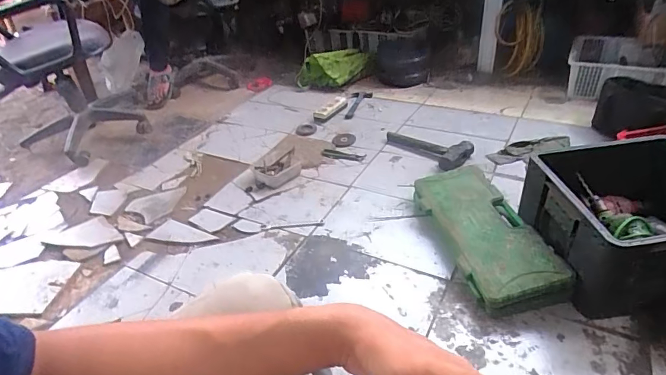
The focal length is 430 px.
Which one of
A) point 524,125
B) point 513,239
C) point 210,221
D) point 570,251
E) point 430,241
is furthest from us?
point 524,125

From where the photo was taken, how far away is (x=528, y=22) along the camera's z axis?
170.7cm

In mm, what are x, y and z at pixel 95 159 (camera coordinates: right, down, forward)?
(-919, -109, 1649)

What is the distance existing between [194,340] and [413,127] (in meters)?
1.508

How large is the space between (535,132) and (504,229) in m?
0.638

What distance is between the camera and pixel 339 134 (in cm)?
169.4

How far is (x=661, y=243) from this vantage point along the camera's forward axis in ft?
2.615

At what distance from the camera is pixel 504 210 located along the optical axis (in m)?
1.158

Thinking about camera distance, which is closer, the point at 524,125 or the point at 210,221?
the point at 210,221

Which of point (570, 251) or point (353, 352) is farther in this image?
point (570, 251)

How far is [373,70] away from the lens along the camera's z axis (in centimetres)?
202.0

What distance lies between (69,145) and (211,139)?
50.9cm

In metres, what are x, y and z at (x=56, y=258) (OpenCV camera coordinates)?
(-0.764, 0.198, 1.178)

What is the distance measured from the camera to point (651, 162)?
1003mm

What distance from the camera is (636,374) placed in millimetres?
804

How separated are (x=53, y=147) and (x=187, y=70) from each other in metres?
0.825

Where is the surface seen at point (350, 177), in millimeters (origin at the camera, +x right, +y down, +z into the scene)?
(59, -33, 1446)

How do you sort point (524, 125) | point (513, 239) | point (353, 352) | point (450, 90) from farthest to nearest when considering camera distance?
1. point (450, 90)
2. point (524, 125)
3. point (513, 239)
4. point (353, 352)

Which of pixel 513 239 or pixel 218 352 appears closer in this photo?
pixel 218 352

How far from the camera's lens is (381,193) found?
1374 mm

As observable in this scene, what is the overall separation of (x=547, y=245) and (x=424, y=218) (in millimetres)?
335

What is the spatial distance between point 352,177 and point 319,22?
42.15 inches

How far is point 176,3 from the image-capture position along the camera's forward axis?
1501 mm
